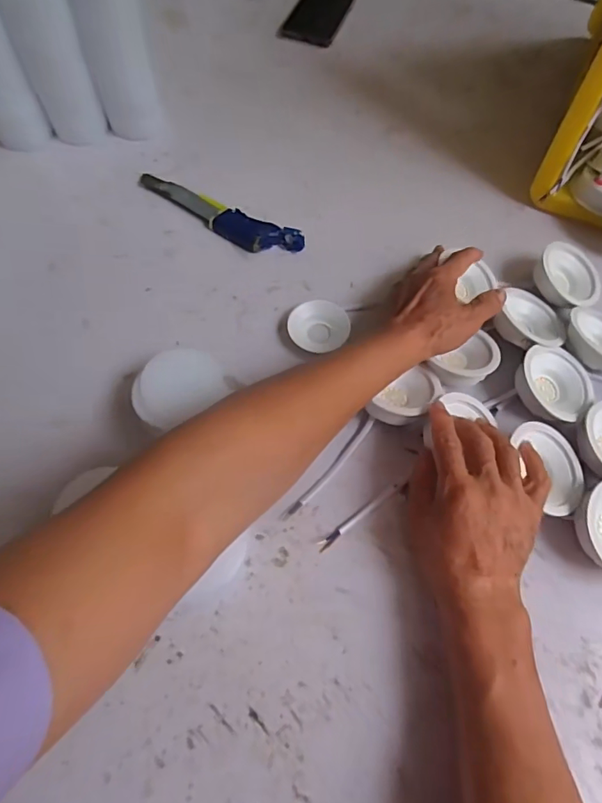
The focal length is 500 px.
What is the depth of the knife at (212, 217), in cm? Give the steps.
Edges: (140, 184), (305, 247)
True span across the line of sight: about 18.7 cm
Span in pixels = sqrt((305 - 140)^2 + (247 - 184)^2) = 177 px
Distance = focal length * true span / span in pixels = 500 * 18.7 / 177 = 52.8 cm
